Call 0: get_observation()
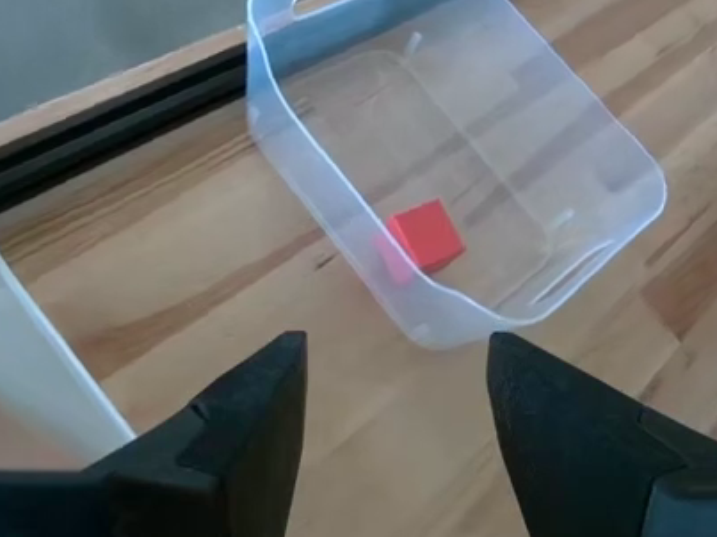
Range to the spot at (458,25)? about 346 mm
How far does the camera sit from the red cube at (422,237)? about 294 mm
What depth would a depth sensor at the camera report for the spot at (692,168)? about 424 mm
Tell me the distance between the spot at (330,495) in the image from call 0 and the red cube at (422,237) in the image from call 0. about 131 mm
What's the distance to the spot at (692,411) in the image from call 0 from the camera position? about 340 mm
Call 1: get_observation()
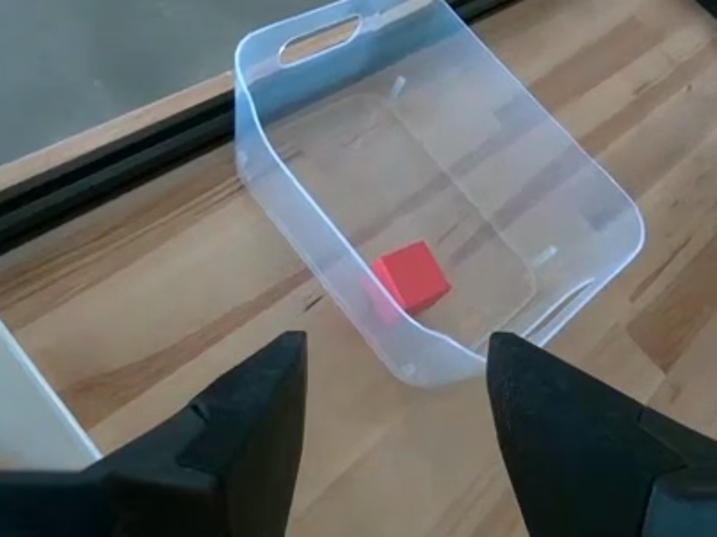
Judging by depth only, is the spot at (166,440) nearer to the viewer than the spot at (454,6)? yes
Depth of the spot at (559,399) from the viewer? about 80 mm
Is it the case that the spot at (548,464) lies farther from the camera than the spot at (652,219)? no
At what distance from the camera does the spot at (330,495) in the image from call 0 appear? about 264 mm
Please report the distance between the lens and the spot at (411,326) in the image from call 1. about 259 mm
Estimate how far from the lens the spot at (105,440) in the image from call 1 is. about 256 mm
